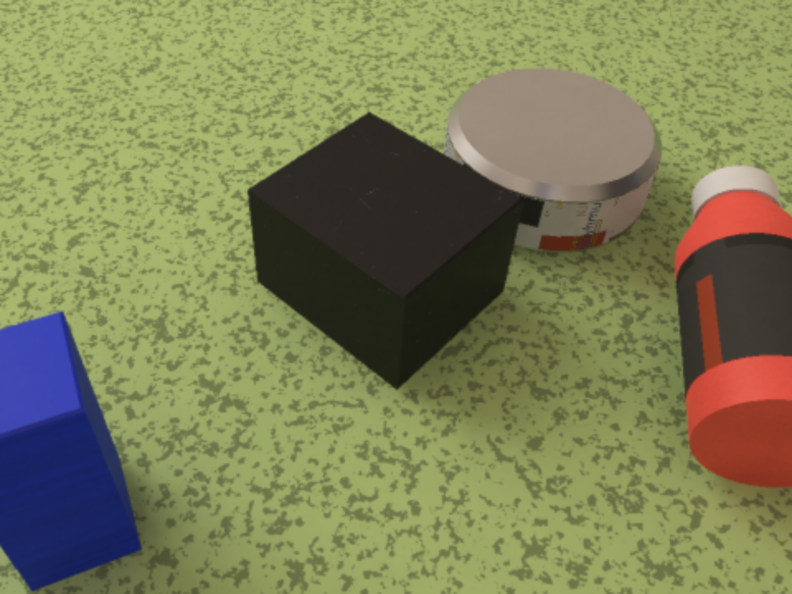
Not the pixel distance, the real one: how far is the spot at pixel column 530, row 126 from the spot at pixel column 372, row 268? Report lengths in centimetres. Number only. 11
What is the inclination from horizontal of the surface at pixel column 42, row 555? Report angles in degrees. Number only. 90
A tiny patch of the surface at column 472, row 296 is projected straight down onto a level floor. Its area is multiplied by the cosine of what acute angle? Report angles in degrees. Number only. 90
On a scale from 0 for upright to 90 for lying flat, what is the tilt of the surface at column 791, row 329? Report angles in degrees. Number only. 88
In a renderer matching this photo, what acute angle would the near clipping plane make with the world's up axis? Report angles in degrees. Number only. 49
